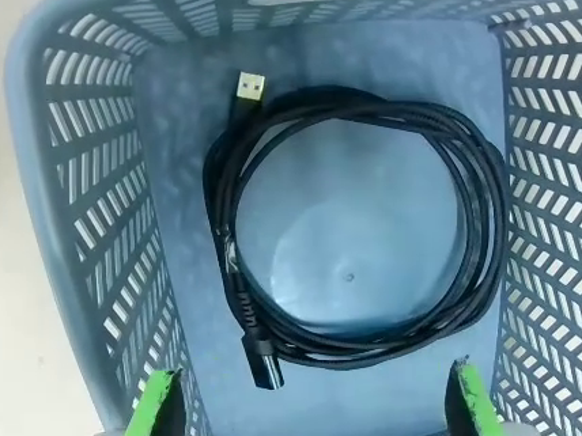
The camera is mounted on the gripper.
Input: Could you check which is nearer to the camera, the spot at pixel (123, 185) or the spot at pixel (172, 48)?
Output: Closer: the spot at pixel (123, 185)
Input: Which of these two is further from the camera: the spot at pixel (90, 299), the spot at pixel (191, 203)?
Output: The spot at pixel (191, 203), by depth.
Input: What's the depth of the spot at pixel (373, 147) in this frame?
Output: 10.2 in or so.
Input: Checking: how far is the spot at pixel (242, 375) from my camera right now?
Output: The depth is 11.5 in.
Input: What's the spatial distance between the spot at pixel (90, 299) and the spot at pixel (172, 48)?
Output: 5.5 in
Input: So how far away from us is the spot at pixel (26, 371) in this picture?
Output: Close to 10.8 in.
